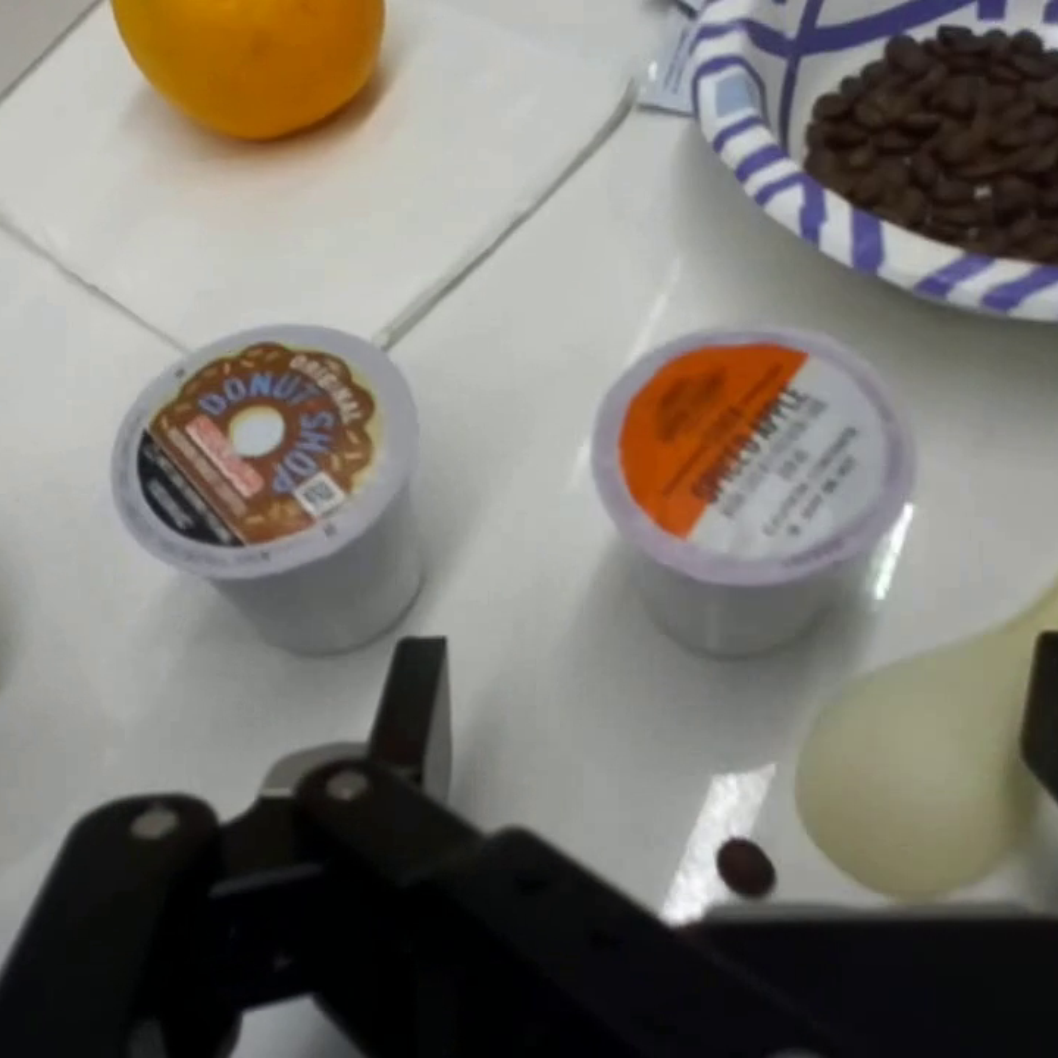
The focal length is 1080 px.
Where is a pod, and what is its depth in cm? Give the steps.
Location: (265, 453)
Edge pixels: (261, 328), (271, 643)
Size in pixels = √((271 - 261)² + (643 - 328)²) = 315 px
Real size ≈ 5.8 cm
Depth = focal length × real size / size in pixels = 1080 × 5.8 / 315 = 19.9 cm
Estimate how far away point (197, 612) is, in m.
0.220
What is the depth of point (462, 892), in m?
0.090
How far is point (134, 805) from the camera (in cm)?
10.8
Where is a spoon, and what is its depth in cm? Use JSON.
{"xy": [919, 791], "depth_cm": 17.8}
